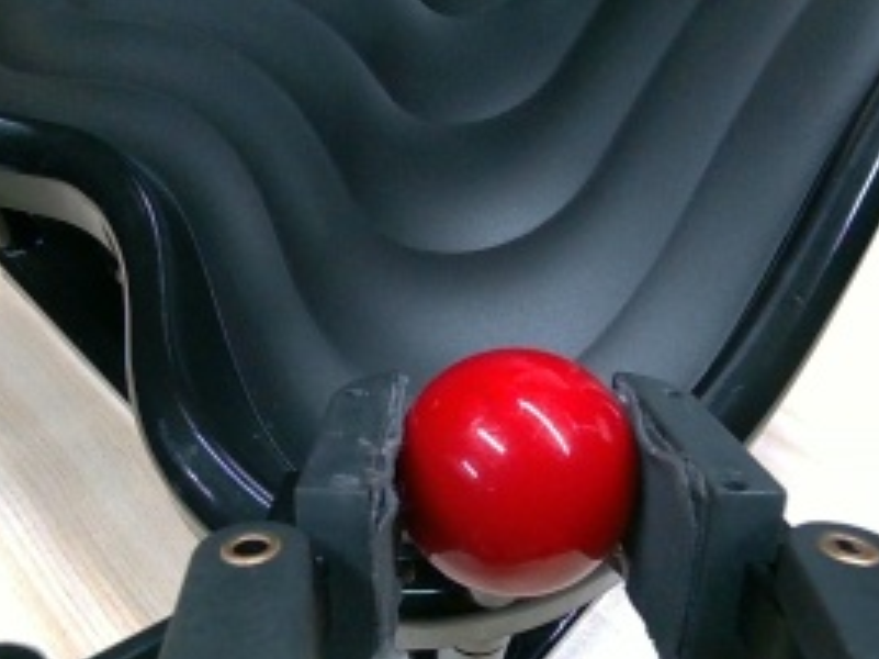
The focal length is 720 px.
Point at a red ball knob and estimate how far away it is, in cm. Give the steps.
Location: (518, 453)
Edges: (518, 350), (518, 594)
Size in pixels = 594 - 350 = 244 px
Actual size ~ 2.9 cm
Depth = focal length * actual size / size in pixels = 720 * 2.9 / 244 = 8.6 cm
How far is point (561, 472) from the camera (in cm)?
7.9
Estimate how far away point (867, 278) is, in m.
0.31
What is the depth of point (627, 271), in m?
0.14
